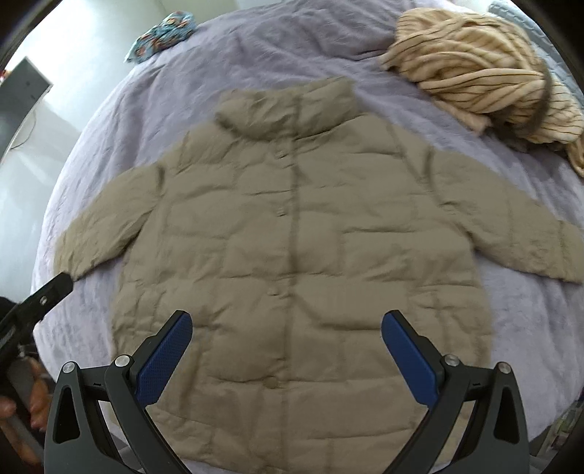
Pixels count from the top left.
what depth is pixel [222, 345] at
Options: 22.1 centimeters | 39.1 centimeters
22.1 centimeters
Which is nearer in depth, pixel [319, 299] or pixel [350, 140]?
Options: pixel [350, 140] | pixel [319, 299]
pixel [319, 299]
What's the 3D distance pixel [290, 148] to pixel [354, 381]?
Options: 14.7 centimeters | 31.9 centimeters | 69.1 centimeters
31.9 centimeters
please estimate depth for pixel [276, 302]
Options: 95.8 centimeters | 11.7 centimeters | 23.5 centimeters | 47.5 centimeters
23.5 centimeters
